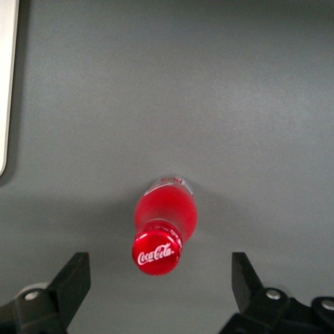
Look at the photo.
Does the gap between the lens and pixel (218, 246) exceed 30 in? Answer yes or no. no
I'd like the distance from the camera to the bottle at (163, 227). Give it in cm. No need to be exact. 15
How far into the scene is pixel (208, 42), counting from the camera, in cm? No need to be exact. 31
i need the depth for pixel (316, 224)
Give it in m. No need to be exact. 0.32
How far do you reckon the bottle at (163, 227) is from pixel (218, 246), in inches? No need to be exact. 8
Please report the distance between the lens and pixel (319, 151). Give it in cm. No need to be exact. 31
